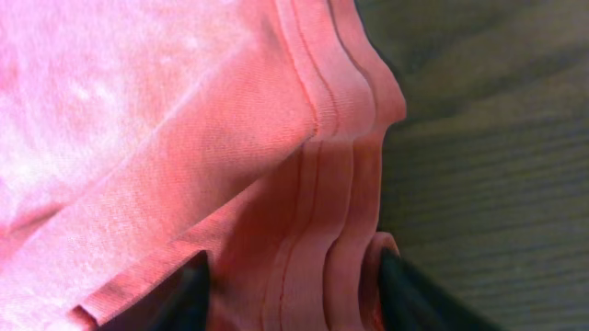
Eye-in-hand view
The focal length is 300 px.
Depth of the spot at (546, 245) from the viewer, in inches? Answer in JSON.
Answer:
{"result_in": 3.9}
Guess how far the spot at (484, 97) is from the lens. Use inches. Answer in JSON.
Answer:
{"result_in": 4.2}
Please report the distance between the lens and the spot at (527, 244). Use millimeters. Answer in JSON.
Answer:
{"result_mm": 100}
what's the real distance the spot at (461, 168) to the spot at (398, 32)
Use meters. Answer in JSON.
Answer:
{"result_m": 0.057}
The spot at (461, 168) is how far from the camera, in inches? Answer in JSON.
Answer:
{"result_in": 4.2}
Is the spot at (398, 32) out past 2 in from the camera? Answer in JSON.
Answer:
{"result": true}
